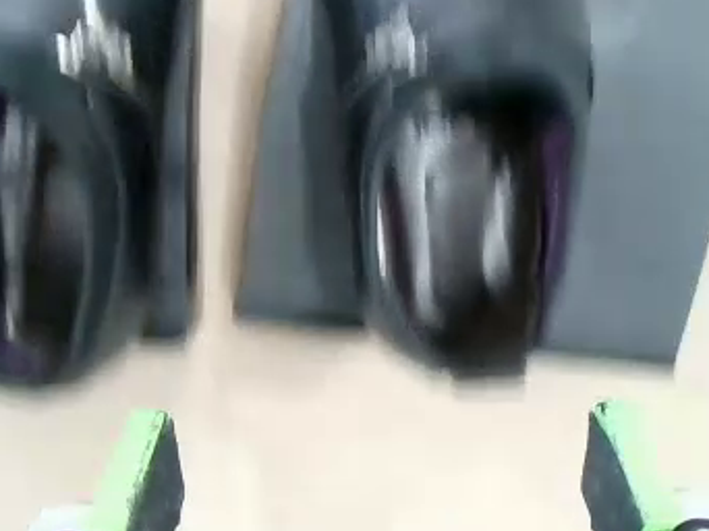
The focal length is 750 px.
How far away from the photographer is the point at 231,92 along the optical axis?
37.2cm

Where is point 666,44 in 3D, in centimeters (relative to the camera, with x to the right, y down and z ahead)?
(13.9, -9.6, 30.3)

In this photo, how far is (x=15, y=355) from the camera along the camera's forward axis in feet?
0.70

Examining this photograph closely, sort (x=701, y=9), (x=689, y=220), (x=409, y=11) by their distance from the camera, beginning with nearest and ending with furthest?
(x=409, y=11) < (x=701, y=9) < (x=689, y=220)

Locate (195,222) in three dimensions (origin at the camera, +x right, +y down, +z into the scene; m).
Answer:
(-0.074, -0.019, 0.346)

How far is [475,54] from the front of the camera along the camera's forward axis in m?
0.20

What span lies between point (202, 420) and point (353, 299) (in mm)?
117

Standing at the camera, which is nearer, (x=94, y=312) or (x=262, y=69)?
(x=94, y=312)

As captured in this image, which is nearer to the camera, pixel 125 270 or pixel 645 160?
pixel 125 270

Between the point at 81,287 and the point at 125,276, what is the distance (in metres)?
0.02

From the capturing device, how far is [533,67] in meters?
0.20

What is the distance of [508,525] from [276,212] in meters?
0.22

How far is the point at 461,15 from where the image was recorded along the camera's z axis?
0.21 metres

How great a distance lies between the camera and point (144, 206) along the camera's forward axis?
0.25 meters

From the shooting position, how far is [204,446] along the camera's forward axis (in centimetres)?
37.7

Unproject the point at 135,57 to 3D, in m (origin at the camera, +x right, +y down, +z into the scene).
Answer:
(-0.069, -0.065, 0.224)

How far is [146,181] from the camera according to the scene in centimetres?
24.8

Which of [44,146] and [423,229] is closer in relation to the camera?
[44,146]

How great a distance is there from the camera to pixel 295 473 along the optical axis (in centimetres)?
38.3

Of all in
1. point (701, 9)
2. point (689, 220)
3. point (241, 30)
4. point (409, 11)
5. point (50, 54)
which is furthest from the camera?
point (241, 30)

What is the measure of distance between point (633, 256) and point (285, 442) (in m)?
0.20

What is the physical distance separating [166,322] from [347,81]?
0.13 meters

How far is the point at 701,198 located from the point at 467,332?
0.17 meters
